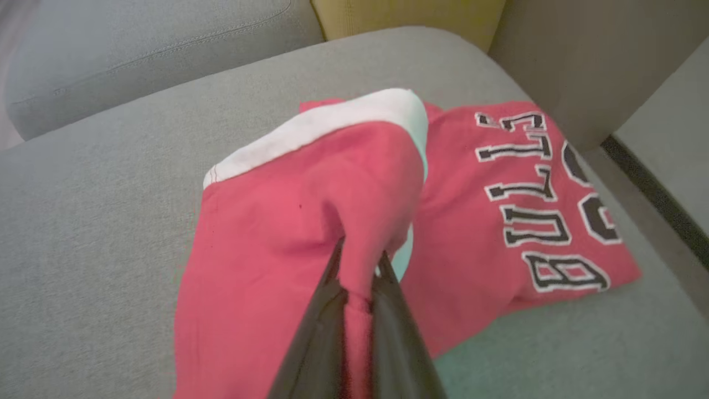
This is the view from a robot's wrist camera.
Measured from the camera, the surface at (532, 60) is 49 cm away.
The extra depth of the surface at (411, 37) over the surface at (446, 206) is 14 cm.
The depth of the surface at (555, 313) is 18 cm.
The vector from the surface at (532, 60) to the surface at (522, 22) has a length of 7 cm.
For the surface at (522, 22) versus the surface at (143, 274), the deeper object is the surface at (522, 22).
The distance from the camera to the surface at (521, 277) is 18 cm.
The surface at (143, 274) and the surface at (555, 313) are 29 cm apart.
